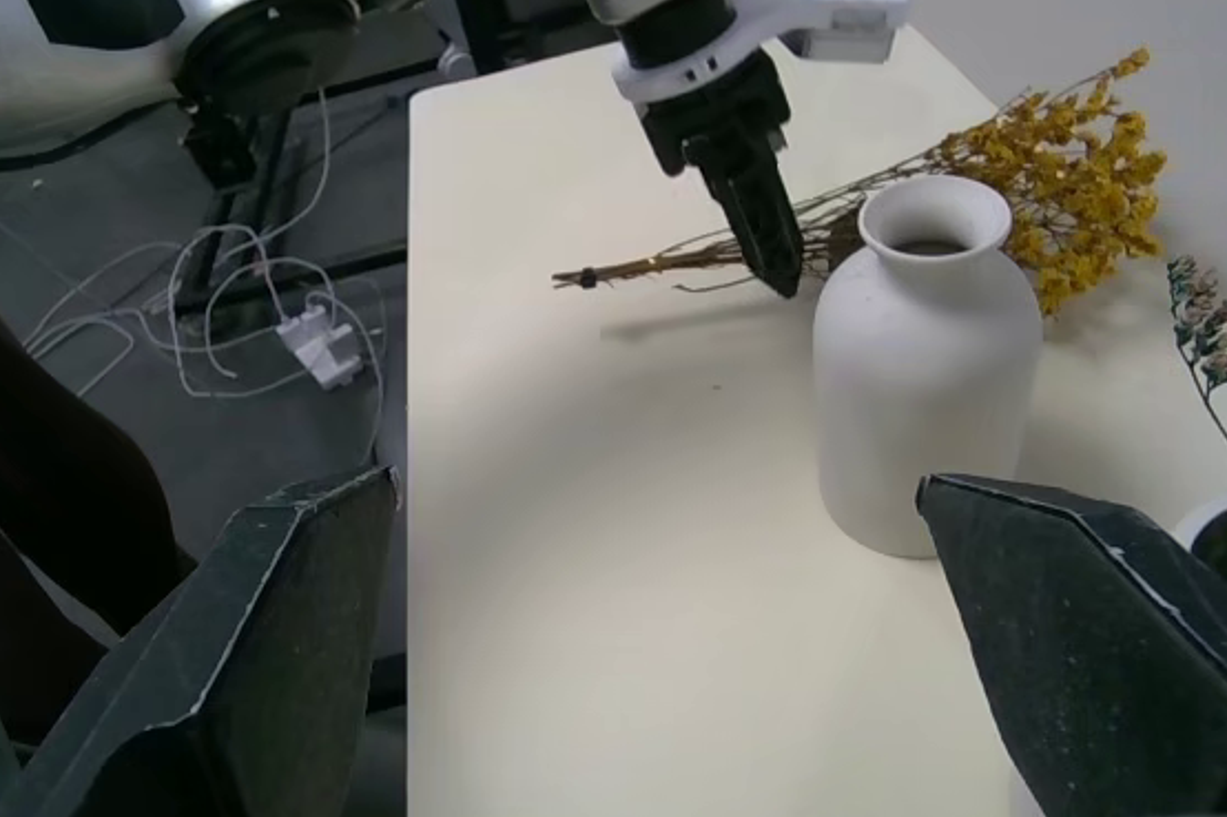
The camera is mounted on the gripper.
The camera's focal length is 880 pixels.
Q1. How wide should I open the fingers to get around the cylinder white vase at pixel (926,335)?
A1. 7.3 cm

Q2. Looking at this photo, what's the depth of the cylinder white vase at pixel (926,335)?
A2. 28.2 cm

